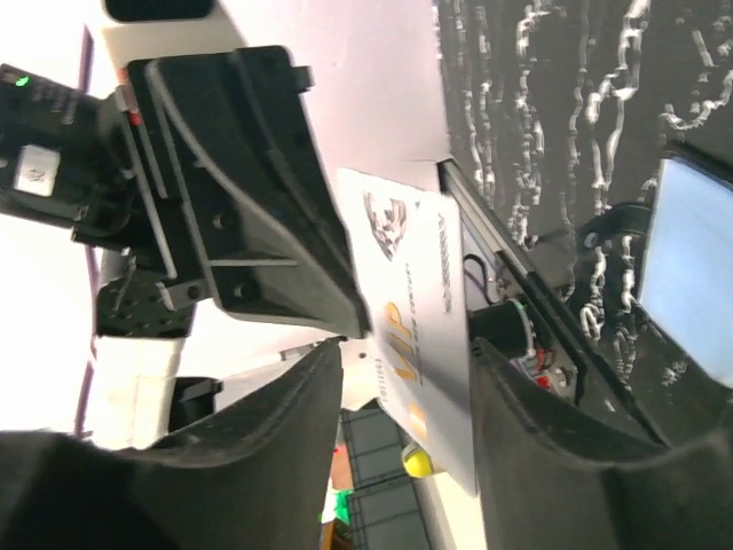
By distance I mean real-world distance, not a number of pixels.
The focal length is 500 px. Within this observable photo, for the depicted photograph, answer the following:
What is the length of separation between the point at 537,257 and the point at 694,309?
229 millimetres

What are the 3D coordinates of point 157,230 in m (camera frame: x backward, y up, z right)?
(-0.213, 0.018, -0.086)

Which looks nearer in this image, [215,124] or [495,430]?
[495,430]

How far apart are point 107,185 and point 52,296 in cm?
55.8

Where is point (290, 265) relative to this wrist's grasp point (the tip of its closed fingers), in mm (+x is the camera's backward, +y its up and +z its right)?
(-27, 23, -32)

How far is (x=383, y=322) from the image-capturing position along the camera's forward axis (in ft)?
0.50

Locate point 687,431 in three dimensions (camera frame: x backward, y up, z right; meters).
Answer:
(-0.287, -0.096, 0.198)

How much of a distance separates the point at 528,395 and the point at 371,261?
6.5 cm

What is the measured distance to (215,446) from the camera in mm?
69

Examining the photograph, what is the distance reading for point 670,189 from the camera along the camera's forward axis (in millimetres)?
236

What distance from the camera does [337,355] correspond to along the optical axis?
126 mm

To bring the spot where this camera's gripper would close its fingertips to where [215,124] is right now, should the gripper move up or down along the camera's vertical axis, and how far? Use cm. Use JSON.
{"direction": "up", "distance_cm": 7.3}

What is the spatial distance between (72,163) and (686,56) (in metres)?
0.29

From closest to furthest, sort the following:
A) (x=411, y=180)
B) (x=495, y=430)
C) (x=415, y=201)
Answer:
(x=495, y=430), (x=415, y=201), (x=411, y=180)

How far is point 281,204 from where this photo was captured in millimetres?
176

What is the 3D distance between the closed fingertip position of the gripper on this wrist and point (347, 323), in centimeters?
1.8

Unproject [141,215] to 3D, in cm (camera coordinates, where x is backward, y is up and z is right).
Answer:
(-29.1, 3.3, -12.6)

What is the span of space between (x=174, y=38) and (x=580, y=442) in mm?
205

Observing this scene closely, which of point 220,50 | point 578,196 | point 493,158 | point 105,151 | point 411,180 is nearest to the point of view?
point 220,50

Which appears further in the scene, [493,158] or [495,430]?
[493,158]

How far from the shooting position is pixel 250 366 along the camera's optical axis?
819 millimetres

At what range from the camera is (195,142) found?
0.589 ft

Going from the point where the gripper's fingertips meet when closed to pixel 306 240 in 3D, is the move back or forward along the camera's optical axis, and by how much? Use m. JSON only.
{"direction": "forward", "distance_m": 0.019}

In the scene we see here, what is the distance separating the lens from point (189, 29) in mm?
203

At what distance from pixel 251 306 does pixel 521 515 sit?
6.03 inches

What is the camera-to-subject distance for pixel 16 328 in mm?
735

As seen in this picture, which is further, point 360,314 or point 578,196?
point 578,196
